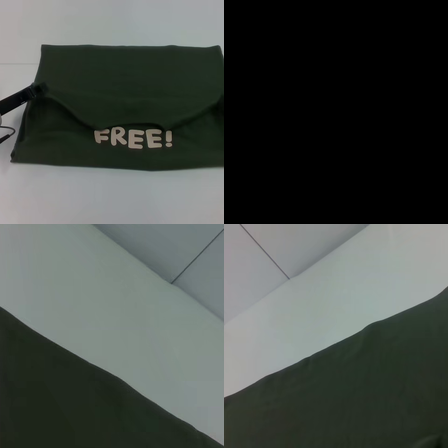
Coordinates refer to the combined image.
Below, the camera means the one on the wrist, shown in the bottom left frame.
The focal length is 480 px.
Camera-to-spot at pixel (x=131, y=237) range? 90.5 centimetres.
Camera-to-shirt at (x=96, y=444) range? 35.3 centimetres.
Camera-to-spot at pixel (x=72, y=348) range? 44.2 centimetres.
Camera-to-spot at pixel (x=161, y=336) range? 66.3 centimetres.
